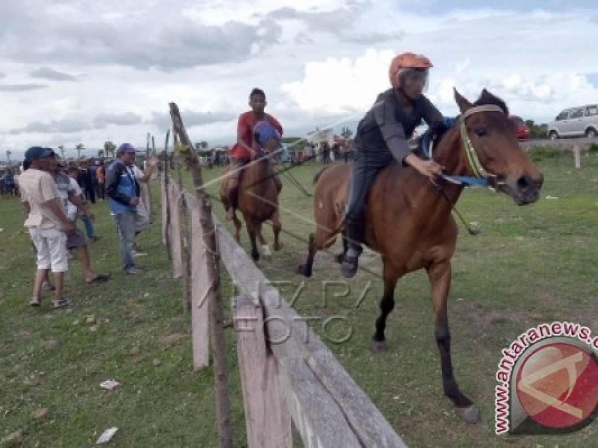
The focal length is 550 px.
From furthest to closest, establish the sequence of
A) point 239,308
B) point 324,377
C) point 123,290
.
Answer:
point 123,290, point 239,308, point 324,377

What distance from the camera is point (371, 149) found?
492cm

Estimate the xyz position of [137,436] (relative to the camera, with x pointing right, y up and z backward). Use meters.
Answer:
(-1.17, -1.55, -3.95)

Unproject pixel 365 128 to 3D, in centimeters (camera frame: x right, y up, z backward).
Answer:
(59, 85, -484)

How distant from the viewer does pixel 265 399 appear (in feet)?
7.84

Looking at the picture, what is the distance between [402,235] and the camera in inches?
173

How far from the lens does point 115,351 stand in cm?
554

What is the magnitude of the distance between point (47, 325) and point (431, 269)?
15.4 feet

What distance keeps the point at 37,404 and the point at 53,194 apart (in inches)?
118

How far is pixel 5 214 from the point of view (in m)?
21.0

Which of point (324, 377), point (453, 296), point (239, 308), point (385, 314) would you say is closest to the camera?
point (324, 377)

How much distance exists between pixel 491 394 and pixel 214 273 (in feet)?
7.45

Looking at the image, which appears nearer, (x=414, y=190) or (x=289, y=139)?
(x=414, y=190)

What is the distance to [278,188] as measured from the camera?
8.86 m

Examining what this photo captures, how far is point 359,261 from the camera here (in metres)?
8.14

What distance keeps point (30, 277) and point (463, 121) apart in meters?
8.15

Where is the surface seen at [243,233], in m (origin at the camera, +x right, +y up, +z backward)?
(-1.17, -0.21, -11.53)

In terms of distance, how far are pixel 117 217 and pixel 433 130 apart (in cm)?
557

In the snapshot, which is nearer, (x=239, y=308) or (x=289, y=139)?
(x=239, y=308)

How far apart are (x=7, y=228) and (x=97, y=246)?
22.1 ft

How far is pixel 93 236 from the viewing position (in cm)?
1227

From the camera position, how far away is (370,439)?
1443 millimetres

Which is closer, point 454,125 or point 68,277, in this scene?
point 454,125
